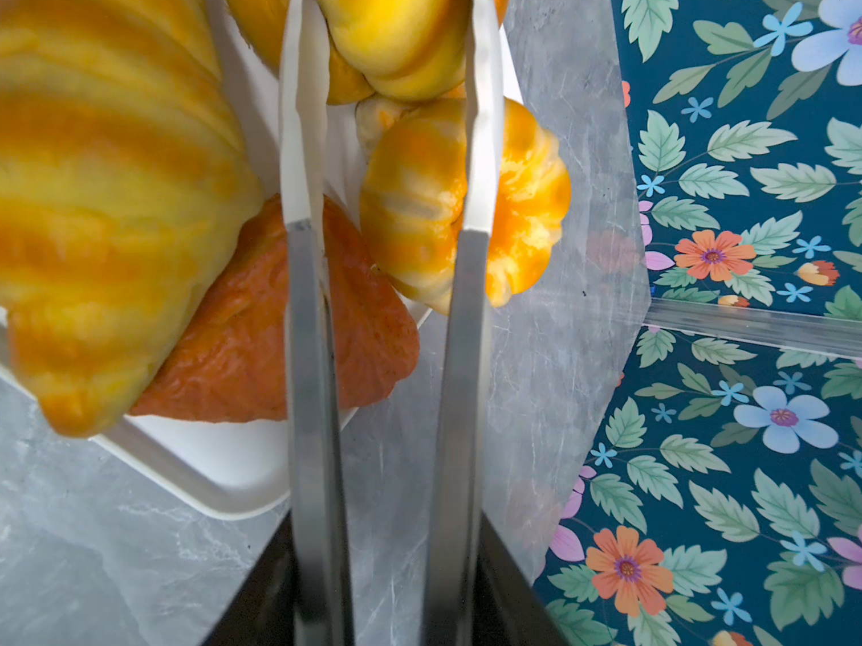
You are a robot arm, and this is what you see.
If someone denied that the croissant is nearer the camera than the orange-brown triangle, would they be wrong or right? Wrong
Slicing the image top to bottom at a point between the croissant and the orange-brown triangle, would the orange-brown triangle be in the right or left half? Right
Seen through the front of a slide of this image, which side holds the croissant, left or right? Left
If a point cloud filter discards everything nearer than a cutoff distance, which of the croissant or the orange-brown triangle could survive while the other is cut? The orange-brown triangle
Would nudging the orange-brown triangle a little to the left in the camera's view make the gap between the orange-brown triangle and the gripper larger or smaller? Larger
